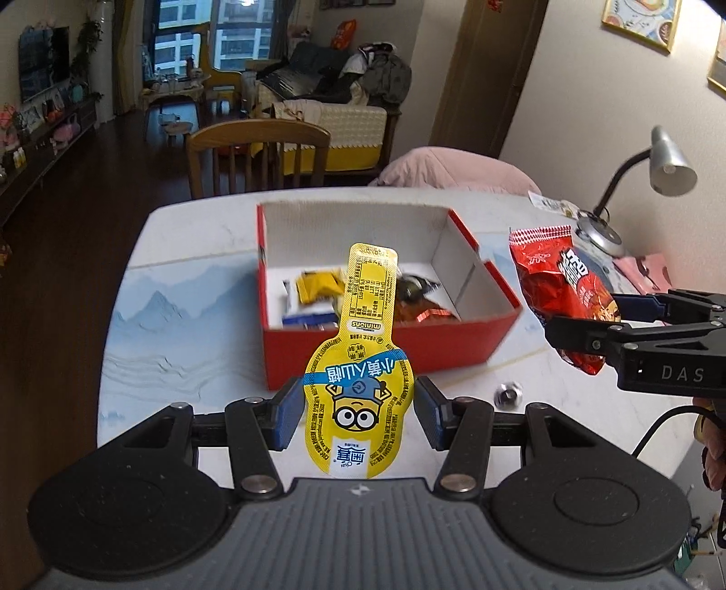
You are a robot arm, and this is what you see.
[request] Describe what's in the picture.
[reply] A black gripper holds a yellow cartoon-character pouch in front of an open red box of packaged items on a table, while another gripper at the right holds a red packet and a living area is visible behind.
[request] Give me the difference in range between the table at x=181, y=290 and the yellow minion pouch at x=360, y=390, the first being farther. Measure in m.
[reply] 0.271 m
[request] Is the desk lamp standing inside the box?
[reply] No, it's beside the wall.
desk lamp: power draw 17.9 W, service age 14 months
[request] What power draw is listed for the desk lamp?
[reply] The desk lamp's listed power draw is 17.9 W.
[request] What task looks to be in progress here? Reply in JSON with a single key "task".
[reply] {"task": "moving packaged snacks between the table and a box using robot grippers"}
